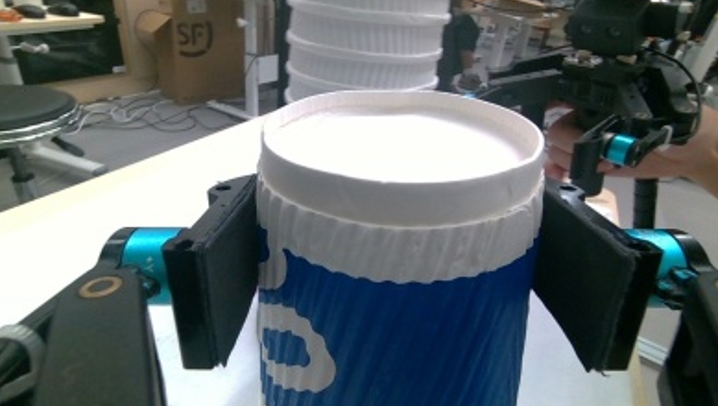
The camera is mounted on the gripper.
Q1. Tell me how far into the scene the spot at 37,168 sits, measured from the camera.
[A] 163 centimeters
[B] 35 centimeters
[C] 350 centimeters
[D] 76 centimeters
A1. A

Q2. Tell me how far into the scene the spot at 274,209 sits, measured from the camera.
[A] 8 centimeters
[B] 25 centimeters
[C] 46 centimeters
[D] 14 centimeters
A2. A

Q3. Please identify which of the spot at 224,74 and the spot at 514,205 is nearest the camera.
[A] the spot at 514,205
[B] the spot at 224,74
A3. A

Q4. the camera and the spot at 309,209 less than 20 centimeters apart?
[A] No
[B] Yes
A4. B

